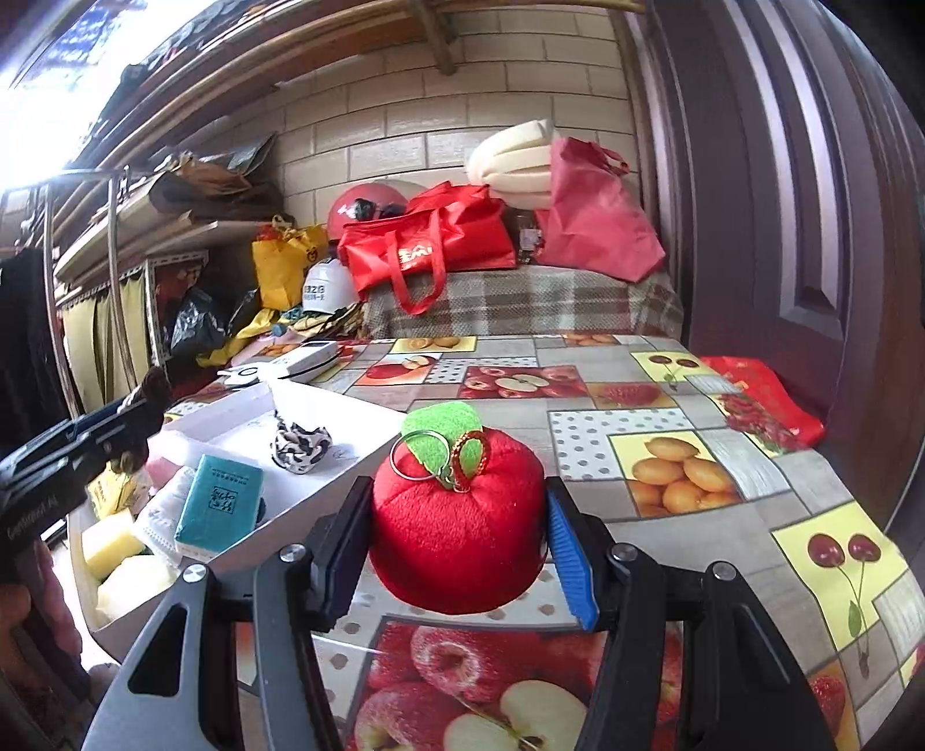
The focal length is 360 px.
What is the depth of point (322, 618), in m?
0.061
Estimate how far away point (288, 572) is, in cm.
6.7
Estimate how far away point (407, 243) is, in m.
0.759
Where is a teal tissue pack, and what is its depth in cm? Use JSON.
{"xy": [220, 509], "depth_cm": 18.1}
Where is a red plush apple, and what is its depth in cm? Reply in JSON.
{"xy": [457, 543], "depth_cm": 9.5}
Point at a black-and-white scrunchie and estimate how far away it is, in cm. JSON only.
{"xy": [301, 442], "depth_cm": 28.7}
